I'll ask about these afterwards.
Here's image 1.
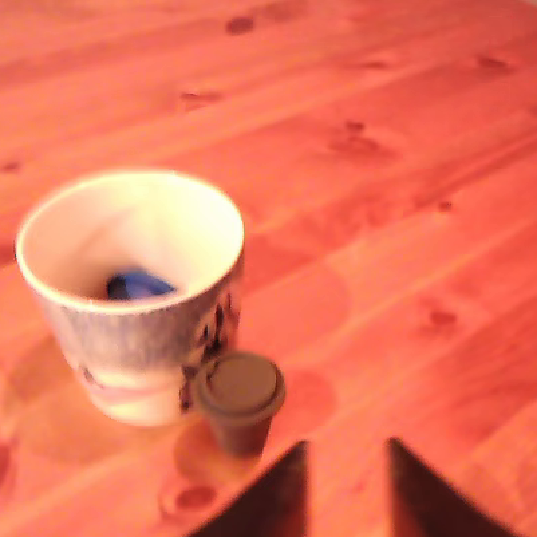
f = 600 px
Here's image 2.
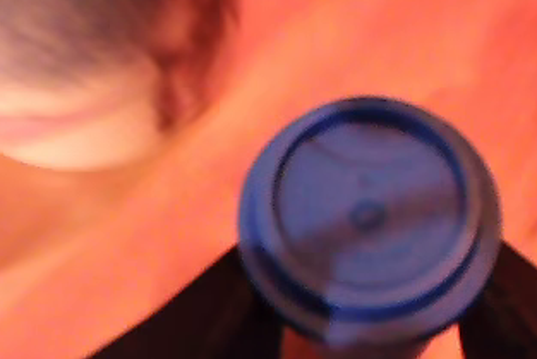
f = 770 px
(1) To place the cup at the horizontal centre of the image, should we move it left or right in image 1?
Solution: right
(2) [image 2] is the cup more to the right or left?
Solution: right
